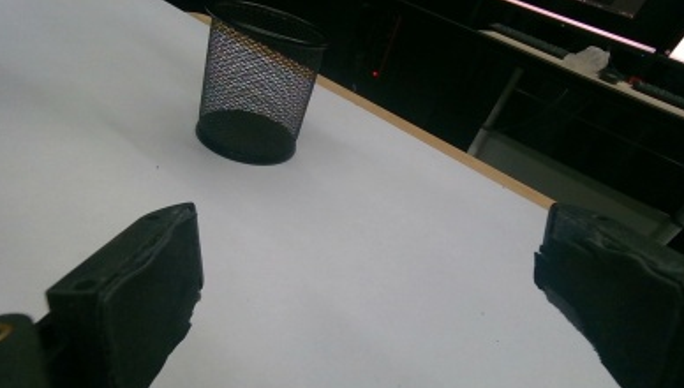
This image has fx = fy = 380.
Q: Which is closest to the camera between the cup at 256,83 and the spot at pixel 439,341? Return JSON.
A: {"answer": "spot at pixel 439,341"}
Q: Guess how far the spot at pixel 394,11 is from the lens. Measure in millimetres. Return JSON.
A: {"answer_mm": 1138}
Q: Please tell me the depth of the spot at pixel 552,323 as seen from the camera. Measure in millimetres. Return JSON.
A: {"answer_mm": 248}
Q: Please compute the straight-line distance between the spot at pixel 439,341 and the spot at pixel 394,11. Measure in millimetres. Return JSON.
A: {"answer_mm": 1125}
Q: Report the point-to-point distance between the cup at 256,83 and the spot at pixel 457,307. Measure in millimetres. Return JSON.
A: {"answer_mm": 195}
